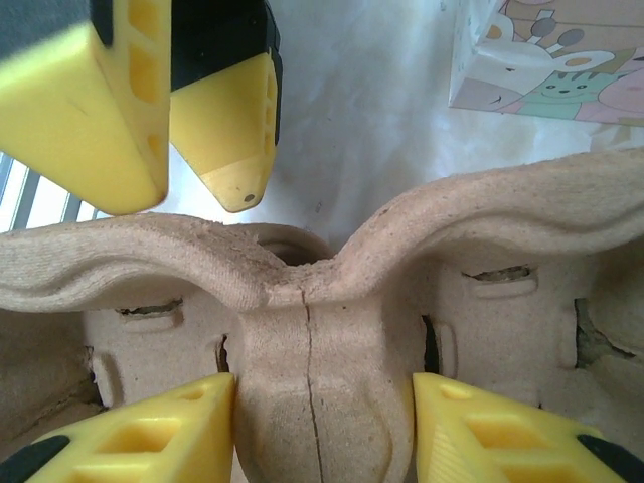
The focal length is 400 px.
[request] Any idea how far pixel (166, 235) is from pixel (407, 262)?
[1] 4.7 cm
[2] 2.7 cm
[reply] 1
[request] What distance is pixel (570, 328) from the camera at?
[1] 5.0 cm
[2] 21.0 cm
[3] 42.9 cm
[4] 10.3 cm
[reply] 4
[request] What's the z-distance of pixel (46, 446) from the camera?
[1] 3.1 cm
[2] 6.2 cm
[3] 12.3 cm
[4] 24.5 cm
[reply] 2
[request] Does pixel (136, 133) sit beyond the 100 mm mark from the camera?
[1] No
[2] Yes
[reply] 1
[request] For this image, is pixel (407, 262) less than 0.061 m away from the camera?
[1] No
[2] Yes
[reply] 1
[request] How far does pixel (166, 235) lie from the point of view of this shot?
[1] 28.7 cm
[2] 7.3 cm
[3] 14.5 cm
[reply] 2
